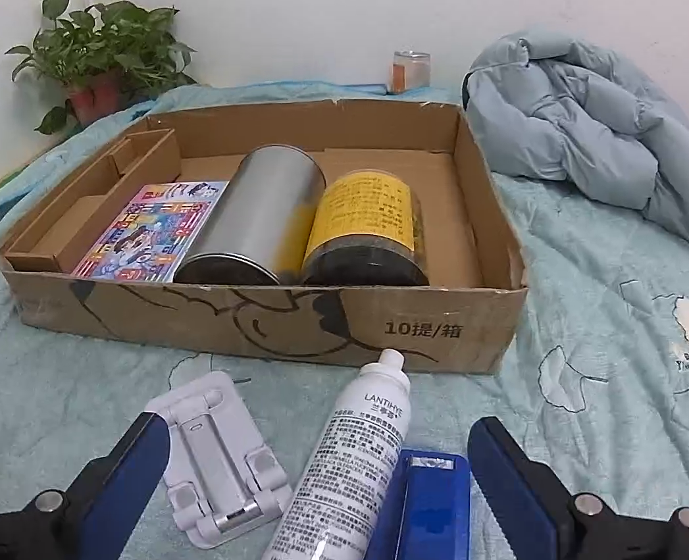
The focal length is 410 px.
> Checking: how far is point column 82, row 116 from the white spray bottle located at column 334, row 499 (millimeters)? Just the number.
984
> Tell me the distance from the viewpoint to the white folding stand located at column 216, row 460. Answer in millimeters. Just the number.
190
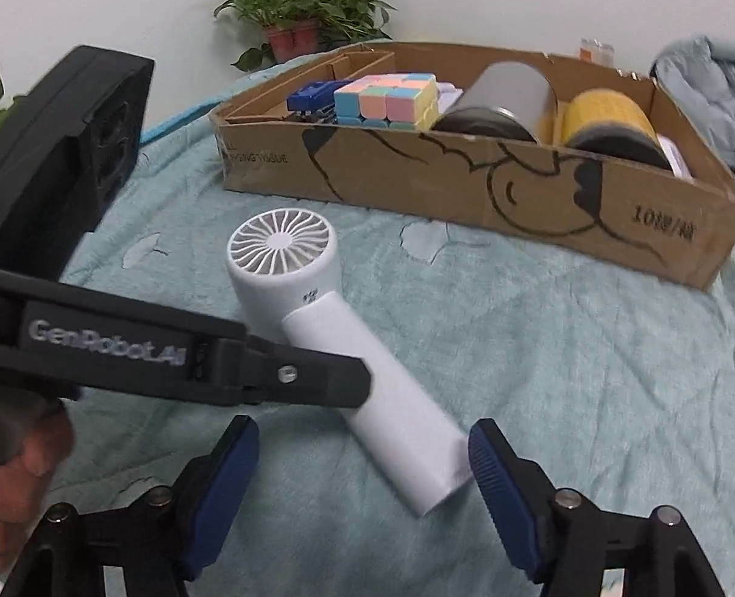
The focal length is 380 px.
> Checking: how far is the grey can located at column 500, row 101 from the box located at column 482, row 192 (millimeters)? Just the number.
60
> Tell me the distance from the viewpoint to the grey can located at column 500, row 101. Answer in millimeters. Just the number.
196
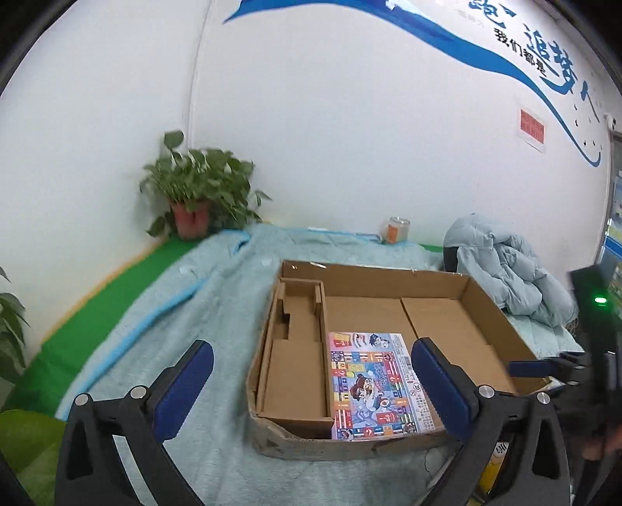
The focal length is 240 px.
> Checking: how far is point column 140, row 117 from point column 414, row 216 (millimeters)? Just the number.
1285
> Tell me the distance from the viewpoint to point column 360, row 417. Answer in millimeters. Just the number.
268
